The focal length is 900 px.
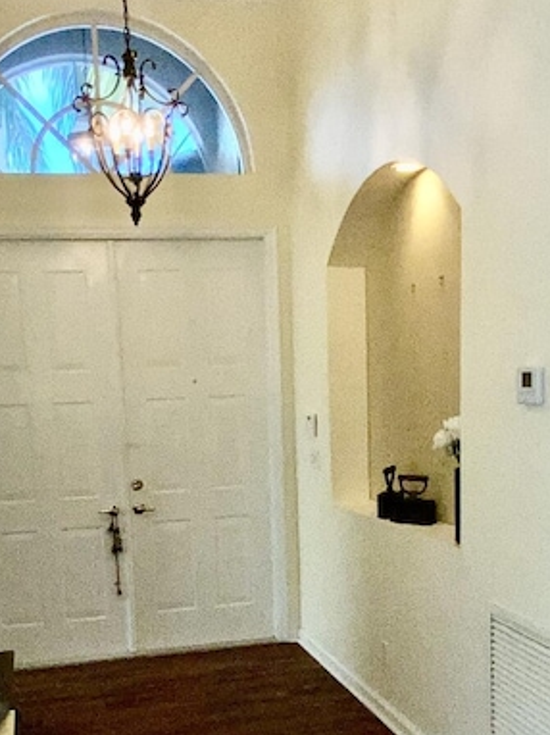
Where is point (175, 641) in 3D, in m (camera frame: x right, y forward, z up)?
(-0.56, 4.90, -1.55)

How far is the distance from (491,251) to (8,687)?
2.08 meters

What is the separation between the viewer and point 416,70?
137 inches

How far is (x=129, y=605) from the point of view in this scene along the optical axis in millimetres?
4820

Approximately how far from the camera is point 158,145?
3713mm

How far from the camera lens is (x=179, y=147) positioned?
197 inches

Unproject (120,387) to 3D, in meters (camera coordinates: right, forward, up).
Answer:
(-0.83, 4.82, -0.12)

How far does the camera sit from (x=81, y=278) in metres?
4.81

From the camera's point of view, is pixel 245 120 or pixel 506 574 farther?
pixel 245 120

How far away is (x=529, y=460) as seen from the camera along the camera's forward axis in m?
2.73

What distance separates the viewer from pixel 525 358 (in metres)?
2.75

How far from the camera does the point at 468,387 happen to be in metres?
3.09

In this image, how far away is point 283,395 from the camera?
5009 millimetres

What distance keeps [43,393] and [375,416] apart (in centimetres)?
174

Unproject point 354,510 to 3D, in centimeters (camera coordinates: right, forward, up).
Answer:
(38, 423, -69)

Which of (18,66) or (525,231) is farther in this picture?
(18,66)

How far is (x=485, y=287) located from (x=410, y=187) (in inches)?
55.2

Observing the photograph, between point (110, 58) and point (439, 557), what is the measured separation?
2333 mm

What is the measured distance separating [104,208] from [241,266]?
2.58 feet

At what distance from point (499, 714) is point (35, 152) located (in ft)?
11.6
